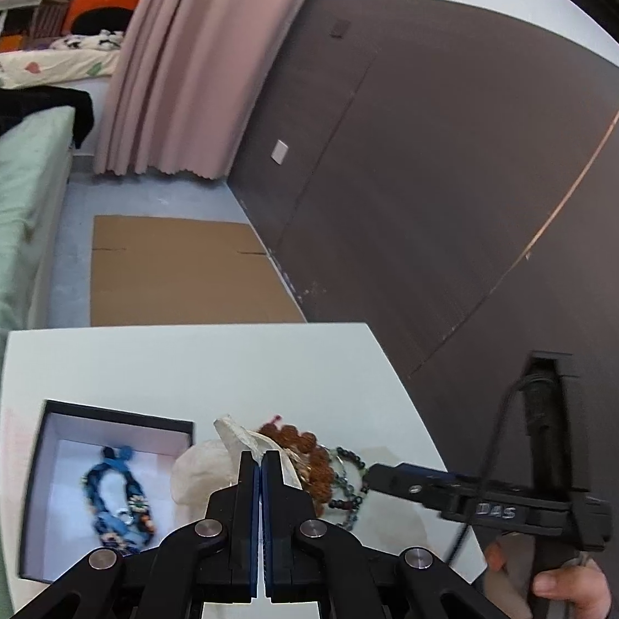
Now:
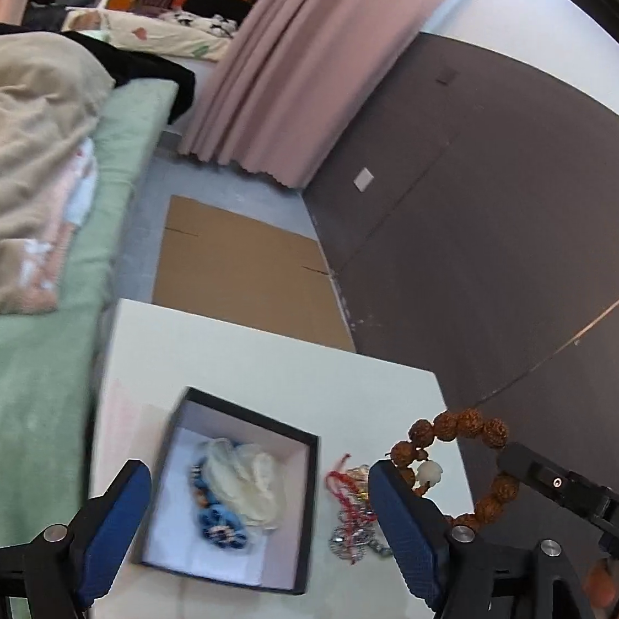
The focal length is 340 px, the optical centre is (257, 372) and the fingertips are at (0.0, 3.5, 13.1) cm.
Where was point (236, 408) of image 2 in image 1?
[106, 412]
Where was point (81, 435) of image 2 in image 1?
out of view
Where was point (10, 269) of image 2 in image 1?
out of view
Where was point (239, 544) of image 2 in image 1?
[133, 548]
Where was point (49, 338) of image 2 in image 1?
out of view
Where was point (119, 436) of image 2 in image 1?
[16, 461]
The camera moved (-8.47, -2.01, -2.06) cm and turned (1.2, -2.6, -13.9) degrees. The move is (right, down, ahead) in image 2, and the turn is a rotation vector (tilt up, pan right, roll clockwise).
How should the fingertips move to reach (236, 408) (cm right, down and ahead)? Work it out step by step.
Same point in image 1: (106, 412)
Lens distortion: too large to triangulate
Depth by eye: about 22.8 cm
Right of the camera = (x - centre x) * depth / focal length = (236 - 257) * 22.8 / 340 = -1.4 cm
Down from the camera = (y - centre y) * depth / focal length = (408 - 372) * 22.8 / 340 = 2.4 cm
From the fingertips = (right, down, depth) - fingertips = (-1.4, 2.4, 22.8) - (0.0, 3.5, 13.1) = (-1.4, -1.1, 9.7) cm
Would the fingertips close on that exact spot? no
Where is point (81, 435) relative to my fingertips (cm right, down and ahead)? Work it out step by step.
Same point in image 1: out of view, so can't triangulate
Depth by eye: about 23.2 cm
Right of the camera: about -13.4 cm
Down from the camera: about 4.8 cm
From the fingertips = (right, down, depth) - fingertips = (-13.4, 4.8, 23.2) - (0.0, 3.5, 13.1) = (-13.4, 1.3, 10.1) cm
Would the fingertips close on that exact spot? no
